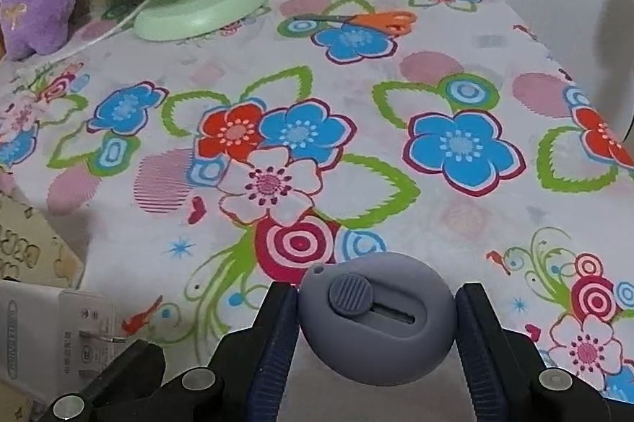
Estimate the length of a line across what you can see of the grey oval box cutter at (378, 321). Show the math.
Physical span ≈ 3.7 cm
Opposite edges: (364, 255), (393, 386)
Apparent span = √((393 - 364)² + (386 - 255)²) = 134 px
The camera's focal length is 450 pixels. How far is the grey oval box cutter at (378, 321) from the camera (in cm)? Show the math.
Distance = focal length · physical span / apparent span = 450 · 3.7 / 134 = 12.4 cm
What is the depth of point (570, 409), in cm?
6.6
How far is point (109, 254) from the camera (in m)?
0.241
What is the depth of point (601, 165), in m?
0.281
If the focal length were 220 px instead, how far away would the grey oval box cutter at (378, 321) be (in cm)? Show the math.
Distance = focal length · physical span / apparent span = 220 · 3.7 / 134 = 6.1 cm
